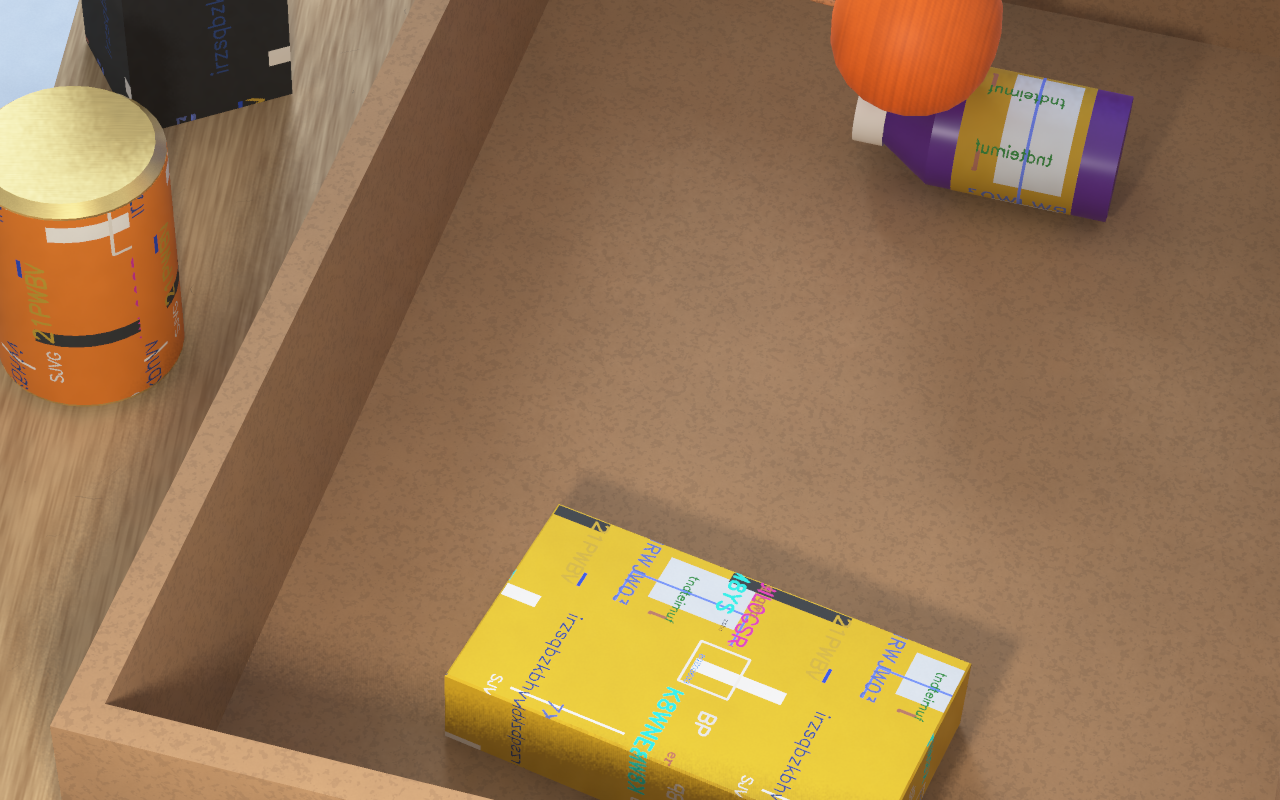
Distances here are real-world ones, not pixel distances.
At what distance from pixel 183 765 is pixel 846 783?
0.237 meters

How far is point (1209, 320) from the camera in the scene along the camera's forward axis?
4.205 ft

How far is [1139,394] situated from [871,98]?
0.162 m

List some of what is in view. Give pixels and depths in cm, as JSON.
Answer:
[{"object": "can", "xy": [86, 247], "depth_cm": 115.9}, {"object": "bottle", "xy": [1014, 142], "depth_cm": 128.7}]

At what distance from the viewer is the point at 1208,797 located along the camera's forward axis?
111.5 cm

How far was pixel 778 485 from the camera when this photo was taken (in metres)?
1.209

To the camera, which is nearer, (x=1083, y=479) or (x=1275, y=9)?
(x=1083, y=479)

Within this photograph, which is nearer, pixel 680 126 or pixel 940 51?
pixel 940 51

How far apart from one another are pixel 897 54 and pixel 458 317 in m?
0.207

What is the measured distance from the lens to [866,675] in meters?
1.101

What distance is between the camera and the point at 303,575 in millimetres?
1168

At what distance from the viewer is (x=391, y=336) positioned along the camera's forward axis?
124.8 centimetres

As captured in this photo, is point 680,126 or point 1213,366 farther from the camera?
point 680,126

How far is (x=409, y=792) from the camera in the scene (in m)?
0.959

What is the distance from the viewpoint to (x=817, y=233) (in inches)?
51.47

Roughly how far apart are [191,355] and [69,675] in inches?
6.55

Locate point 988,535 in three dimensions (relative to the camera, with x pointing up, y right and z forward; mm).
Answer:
(-52, 135, 1196)

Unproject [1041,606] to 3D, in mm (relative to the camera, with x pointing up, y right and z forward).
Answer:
(-78, 152, 1173)
